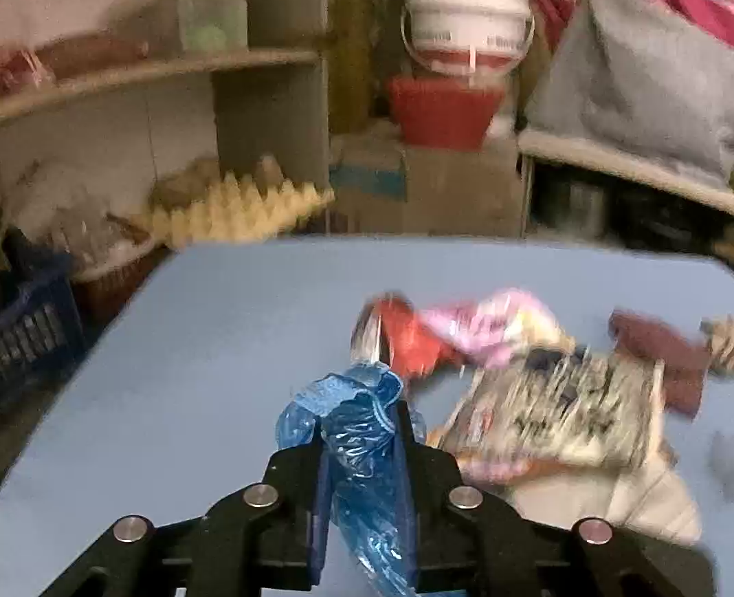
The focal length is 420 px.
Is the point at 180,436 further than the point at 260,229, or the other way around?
the point at 260,229

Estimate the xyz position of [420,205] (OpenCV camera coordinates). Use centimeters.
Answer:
(9.4, -16.4, 73.2)

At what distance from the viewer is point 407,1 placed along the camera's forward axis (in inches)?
32.15

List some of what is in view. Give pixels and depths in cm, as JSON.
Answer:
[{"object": "blue table", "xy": [196, 368], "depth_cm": 29.2}, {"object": "crumpled blue plastic bag", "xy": [368, 479], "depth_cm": 11.4}]

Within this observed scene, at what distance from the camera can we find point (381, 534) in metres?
0.11

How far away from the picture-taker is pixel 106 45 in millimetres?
363

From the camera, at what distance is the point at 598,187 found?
30.76 inches

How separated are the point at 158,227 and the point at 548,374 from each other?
63.0cm

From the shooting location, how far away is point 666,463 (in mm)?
159

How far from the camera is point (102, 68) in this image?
14.03 inches

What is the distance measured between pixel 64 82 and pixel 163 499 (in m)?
0.36

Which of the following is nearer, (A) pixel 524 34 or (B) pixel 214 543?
(B) pixel 214 543

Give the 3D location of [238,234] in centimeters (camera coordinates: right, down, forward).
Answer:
(-19.1, -9.7, 60.9)

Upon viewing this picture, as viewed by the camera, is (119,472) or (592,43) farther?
(592,43)

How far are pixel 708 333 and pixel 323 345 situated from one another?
330mm

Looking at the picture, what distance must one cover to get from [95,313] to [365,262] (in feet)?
1.08

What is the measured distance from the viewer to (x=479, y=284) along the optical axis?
0.38m

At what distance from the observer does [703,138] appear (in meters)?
0.59
